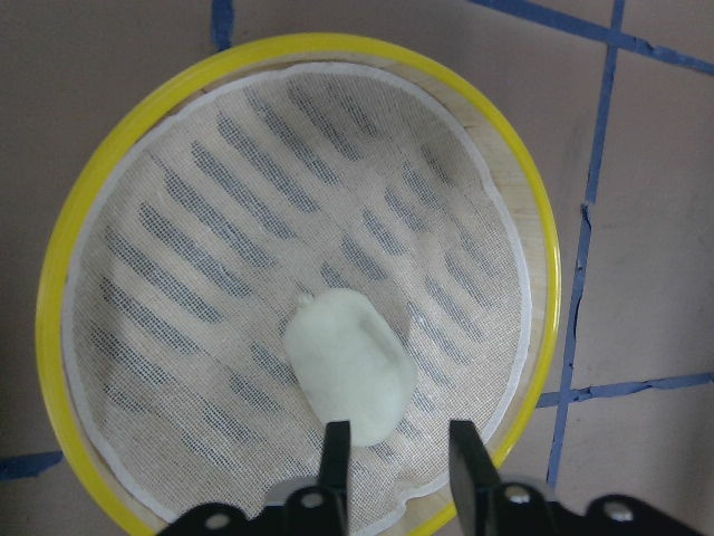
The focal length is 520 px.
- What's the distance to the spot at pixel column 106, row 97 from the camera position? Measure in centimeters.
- 21.1cm
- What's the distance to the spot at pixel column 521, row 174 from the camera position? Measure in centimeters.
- 24.6cm
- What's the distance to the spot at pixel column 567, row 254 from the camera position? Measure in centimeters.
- 33.8cm
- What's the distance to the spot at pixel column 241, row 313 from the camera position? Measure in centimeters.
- 23.2cm
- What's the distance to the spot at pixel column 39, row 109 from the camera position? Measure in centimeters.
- 20.2cm
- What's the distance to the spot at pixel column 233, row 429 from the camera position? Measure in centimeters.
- 23.7cm
